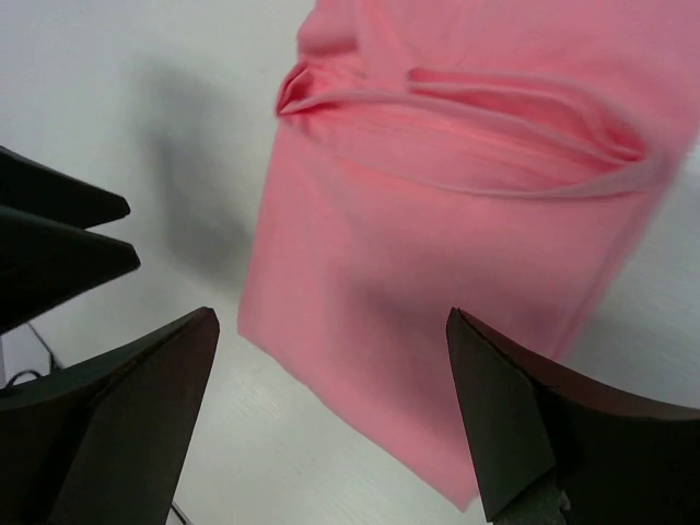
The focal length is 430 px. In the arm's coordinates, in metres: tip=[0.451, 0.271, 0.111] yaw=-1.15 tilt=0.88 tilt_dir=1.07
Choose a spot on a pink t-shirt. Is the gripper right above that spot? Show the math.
Pink t-shirt: pixel (477, 153)
Going straight down, the gripper lands at: (429, 275)
Gap right in the image ≈ 0.018 m
Gap up in the image ≈ 0.058 m
Image right, in the arm's axes = (cos(yaw), sin(yaw)) = (cos(-1.15), sin(-1.15)) = (0.408, -0.913)
Image up, in the arm's axes = (-sin(yaw), cos(yaw)) = (0.913, 0.408)
Move = gap right × image right + gap up × image up = 0.018 × (0.408, -0.913) + 0.058 × (0.913, 0.408) = (0.060, 0.007) m
New position = tip + move = (0.451, 0.271) + (0.060, 0.007) = (0.511, 0.278) m
Distance to move = √(0.060² + 0.007²) = 0.060 m
Lined up (within 0.02 m)? 0.060 ≥ 0.02, so no
